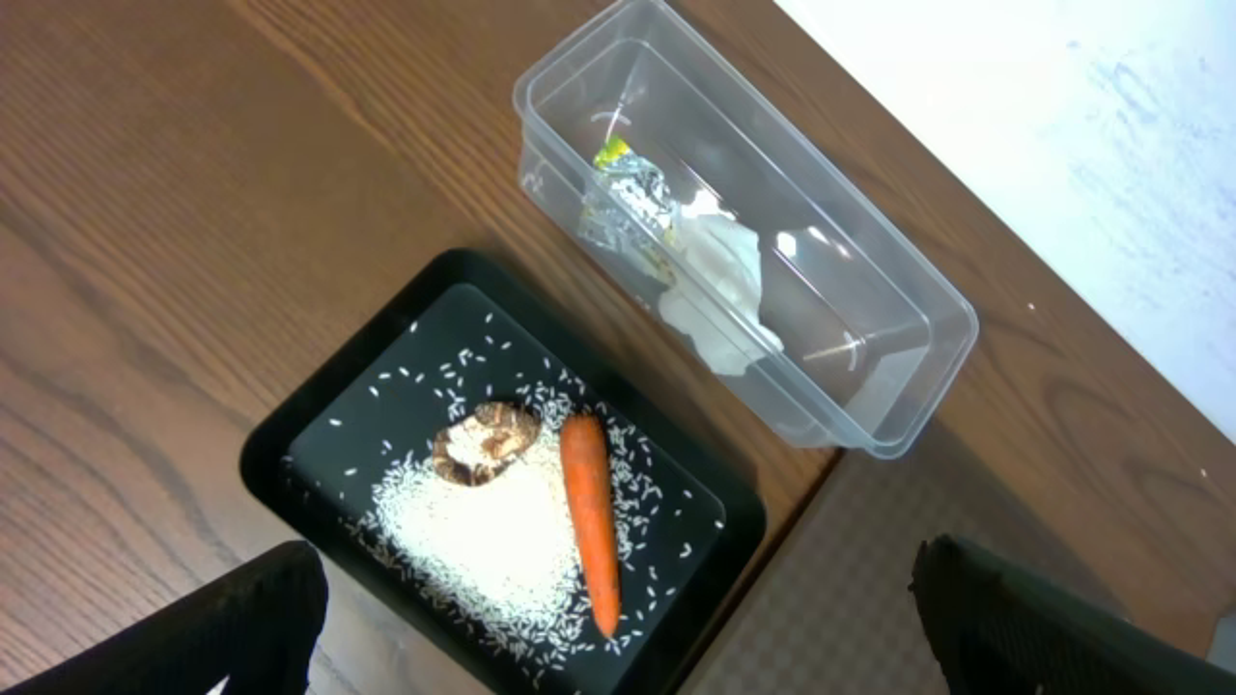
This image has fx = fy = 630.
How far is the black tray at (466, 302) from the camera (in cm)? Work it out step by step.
Real size ≈ 28.6 cm
Edge pixels: (341, 351), (692, 644)
Size in the image = √((692 - 341)² + (644 - 351)²) = 457 px
Depth = focal length × real size / size in the image = 630 × 28.6 / 457 = 39.4 cm
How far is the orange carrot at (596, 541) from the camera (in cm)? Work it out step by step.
Real size ≈ 13.7 cm
Edge pixels: (578, 415), (610, 636)
Size in the image = √((610 - 578)² + (636 - 415)²) = 223 px
Depth = focal length × real size / size in the image = 630 × 13.7 / 223 = 38.7 cm
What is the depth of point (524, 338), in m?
0.423
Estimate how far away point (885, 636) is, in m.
0.448
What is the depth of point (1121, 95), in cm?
44.6
